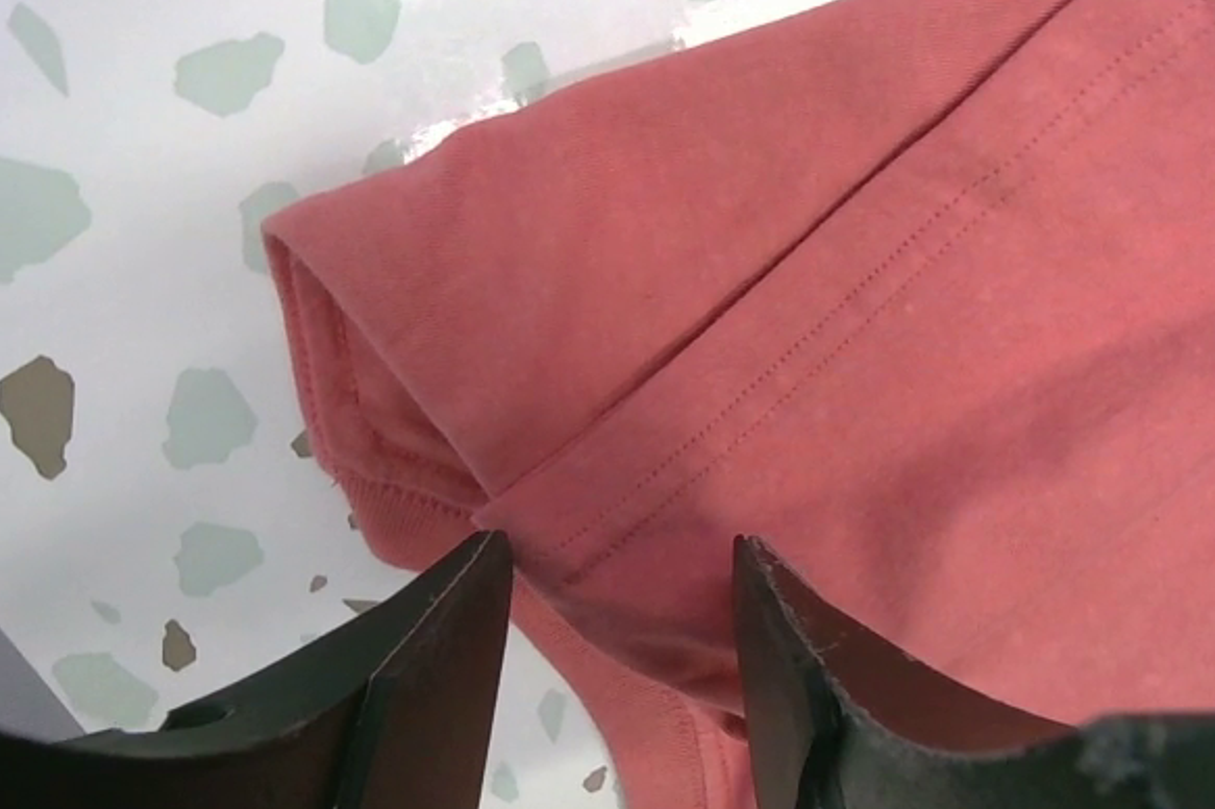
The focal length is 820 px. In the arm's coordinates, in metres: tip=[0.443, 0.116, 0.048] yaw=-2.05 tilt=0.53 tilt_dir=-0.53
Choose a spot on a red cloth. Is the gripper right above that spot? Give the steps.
Red cloth: at (915, 282)
Where the gripper would land: (619, 508)
Offset right in the image ≈ 0.061 m
Offset up in the image ≈ 0.044 m
Image right, in the arm's axes = (cos(yaw), sin(yaw)) = (cos(-2.05), sin(-2.05)) = (-0.461, -0.887)
Image up, in the arm's axes = (-sin(yaw), cos(yaw)) = (0.887, -0.461)
Move = offset right × image right + offset up × image up = 0.061 × (-0.461, -0.887) + 0.044 × (0.887, -0.461) = (0.011, -0.074) m
Target = tip + move = (0.443, 0.116) + (0.011, -0.074) = (0.454, 0.042) m
Length of the move = √(0.011² + (-0.074)²) = 0.075 m
Lined up (within 0.02 m)? 0.075 ≥ 0.02, so no
